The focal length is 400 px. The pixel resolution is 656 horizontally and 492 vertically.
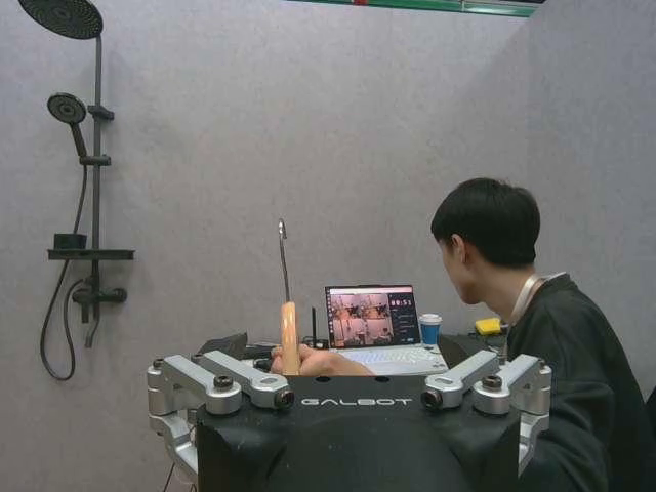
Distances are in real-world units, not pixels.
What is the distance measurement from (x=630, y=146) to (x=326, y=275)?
113.6 centimetres

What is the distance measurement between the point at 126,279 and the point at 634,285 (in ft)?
5.873

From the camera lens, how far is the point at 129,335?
1590mm

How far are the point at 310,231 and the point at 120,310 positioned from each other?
82.1 cm

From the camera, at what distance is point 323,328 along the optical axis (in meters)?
1.666

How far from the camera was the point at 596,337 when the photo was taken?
0.602m

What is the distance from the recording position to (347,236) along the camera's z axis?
168.9 centimetres

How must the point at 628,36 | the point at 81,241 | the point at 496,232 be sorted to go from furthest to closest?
the point at 81,241 > the point at 628,36 > the point at 496,232

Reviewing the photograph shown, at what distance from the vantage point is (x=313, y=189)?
167.5cm

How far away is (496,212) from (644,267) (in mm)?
803

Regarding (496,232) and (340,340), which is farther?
(340,340)

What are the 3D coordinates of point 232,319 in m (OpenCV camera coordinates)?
(-0.371, 0.290, 1.635)

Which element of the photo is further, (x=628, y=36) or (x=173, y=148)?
(x=173, y=148)

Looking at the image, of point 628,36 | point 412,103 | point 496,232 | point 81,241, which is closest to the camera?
point 496,232

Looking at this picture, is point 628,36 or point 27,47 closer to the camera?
point 628,36

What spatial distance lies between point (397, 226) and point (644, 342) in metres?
0.914

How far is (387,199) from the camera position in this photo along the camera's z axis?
1707 millimetres

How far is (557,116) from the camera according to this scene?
1.592 meters

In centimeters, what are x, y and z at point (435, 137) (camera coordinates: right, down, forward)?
(48.4, -47.8, 173.1)

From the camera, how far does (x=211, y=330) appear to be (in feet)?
5.331

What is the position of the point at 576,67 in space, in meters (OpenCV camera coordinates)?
(0.948, -0.678, 1.486)

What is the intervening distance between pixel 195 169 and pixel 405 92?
37.18 inches

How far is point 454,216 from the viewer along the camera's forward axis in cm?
79.4
